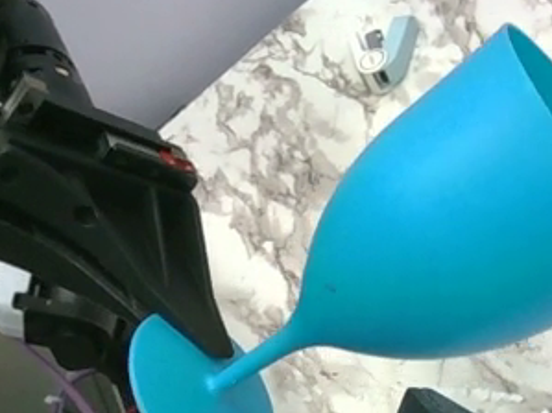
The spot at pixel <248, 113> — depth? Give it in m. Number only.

0.778

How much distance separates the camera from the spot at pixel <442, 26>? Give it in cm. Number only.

70.7

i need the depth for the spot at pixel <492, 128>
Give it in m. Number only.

0.220

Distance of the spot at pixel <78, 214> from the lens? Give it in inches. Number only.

12.2

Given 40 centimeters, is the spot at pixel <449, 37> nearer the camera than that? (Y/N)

N.

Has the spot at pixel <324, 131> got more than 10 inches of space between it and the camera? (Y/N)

Y.

